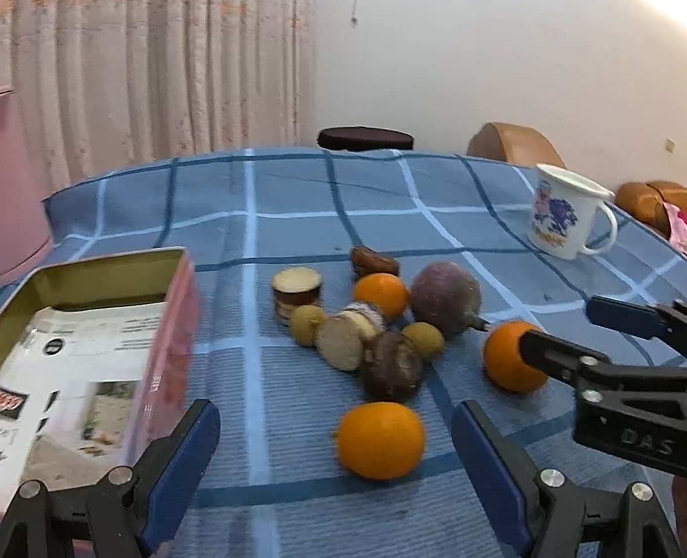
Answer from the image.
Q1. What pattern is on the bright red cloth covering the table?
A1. The cloth is blue rather than red, and it has a checked pattern.

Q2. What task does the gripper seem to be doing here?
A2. It seems to be reaching to pick up fruit from the table.

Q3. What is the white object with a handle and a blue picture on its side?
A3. A mug

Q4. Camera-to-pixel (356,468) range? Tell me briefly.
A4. Pixel (356,468) is at a depth of 13.5 cm.

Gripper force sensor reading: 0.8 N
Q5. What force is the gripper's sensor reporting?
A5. The gripper's force sensor is reporting 0.8 N.

